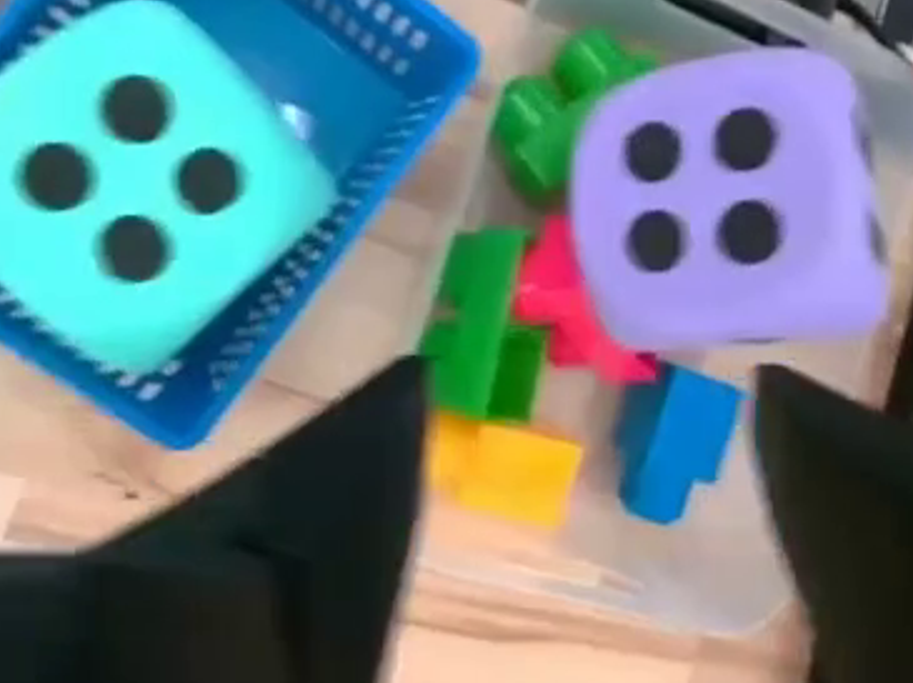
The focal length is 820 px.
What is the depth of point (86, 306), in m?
0.205
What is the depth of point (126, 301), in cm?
20.6
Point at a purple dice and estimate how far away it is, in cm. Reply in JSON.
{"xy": [729, 198], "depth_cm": 22.2}
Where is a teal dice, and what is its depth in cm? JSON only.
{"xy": [128, 178], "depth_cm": 20.5}
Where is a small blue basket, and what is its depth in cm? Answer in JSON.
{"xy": [341, 51], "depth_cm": 29.6}
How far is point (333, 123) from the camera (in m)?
0.295
